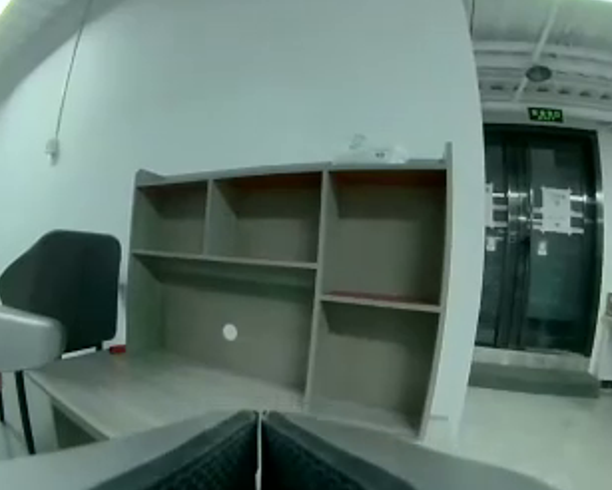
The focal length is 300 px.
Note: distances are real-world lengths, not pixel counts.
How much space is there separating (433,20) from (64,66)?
204.2 centimetres

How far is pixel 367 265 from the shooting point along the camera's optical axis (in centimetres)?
72.8

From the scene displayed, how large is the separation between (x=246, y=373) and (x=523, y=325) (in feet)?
10.168

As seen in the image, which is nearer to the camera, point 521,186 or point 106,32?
point 106,32

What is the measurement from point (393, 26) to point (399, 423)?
1.013 meters

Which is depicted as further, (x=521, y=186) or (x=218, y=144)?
(x=521, y=186)

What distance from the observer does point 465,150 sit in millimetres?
670

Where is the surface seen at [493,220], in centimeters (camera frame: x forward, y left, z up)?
(294.6, -196.2, 28.0)

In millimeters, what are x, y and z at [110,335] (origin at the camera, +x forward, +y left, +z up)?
(931, 712, -328)

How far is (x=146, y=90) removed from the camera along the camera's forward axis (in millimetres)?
1070

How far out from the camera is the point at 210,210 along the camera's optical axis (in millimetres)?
762

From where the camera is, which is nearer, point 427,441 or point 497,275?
point 427,441

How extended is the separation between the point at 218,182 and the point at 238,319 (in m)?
0.399

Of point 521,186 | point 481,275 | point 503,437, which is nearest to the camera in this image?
point 481,275

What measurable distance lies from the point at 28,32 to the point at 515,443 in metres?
4.871

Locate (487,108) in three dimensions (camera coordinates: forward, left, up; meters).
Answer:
(2.700, -1.817, 1.363)

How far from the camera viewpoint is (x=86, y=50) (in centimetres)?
131.6

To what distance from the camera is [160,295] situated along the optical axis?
0.947 metres

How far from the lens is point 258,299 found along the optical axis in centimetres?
82.9

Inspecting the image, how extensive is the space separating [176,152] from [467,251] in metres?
0.942

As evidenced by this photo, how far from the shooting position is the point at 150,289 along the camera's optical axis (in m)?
0.915

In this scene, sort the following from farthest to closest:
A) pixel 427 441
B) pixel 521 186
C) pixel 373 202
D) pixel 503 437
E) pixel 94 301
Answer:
pixel 521 186 > pixel 503 437 > pixel 94 301 > pixel 373 202 > pixel 427 441

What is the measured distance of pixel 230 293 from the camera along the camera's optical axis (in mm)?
862
